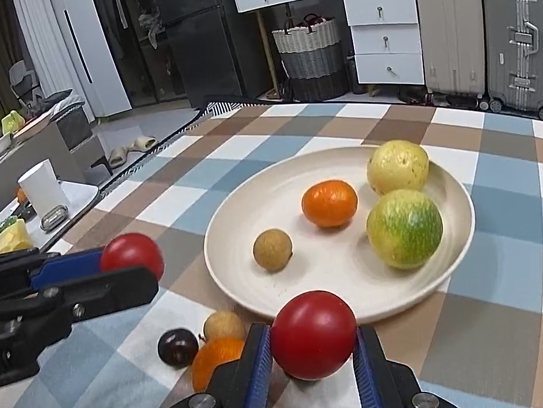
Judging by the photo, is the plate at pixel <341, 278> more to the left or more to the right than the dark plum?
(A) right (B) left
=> A
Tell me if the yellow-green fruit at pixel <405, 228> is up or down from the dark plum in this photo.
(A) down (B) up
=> B
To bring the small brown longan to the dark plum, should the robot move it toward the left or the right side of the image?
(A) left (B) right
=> A
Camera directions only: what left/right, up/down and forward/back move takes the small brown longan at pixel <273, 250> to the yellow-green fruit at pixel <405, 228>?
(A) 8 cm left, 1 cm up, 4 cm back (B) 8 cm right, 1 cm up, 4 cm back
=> B
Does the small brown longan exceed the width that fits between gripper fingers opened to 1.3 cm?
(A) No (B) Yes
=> B
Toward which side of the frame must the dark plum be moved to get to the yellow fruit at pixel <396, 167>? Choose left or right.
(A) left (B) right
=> B
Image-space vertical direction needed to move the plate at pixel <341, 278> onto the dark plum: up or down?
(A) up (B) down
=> B
